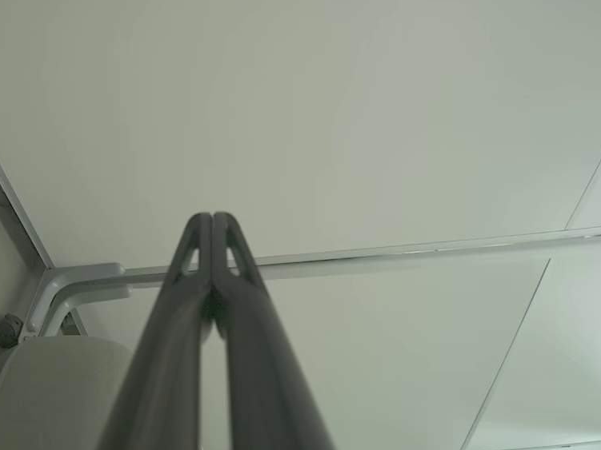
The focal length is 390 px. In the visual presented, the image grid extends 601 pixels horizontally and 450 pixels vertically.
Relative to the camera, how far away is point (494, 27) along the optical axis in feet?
2.157

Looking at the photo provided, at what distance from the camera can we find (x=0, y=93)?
0.562 meters

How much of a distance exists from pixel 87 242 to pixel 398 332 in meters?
0.831

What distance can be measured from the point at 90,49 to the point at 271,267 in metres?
0.588

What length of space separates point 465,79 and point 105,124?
2.052 ft

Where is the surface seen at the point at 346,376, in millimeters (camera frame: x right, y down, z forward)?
(133, 449, 1241)

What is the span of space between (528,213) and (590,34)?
37.2 cm

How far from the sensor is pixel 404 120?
737 mm

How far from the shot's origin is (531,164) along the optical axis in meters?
0.847

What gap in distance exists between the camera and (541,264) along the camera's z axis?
1024mm

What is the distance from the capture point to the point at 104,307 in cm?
94.3

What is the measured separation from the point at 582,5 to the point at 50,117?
0.888 meters

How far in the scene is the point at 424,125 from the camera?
748 mm

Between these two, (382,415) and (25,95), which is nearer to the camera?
(25,95)

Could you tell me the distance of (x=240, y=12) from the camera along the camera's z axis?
1.855 feet

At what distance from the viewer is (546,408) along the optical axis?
1.512 m

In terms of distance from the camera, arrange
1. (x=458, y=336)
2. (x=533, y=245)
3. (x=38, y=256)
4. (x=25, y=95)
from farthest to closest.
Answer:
1. (x=458, y=336)
2. (x=533, y=245)
3. (x=38, y=256)
4. (x=25, y=95)

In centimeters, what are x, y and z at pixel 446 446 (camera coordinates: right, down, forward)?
(53.6, 82.5, 162.0)

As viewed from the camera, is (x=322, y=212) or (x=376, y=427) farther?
(x=376, y=427)

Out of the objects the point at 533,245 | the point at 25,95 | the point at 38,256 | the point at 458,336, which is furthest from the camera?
the point at 458,336

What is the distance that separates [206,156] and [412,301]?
2.123ft

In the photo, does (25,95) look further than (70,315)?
No

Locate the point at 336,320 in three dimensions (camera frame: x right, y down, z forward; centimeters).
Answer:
(9.0, 24.6, 107.0)
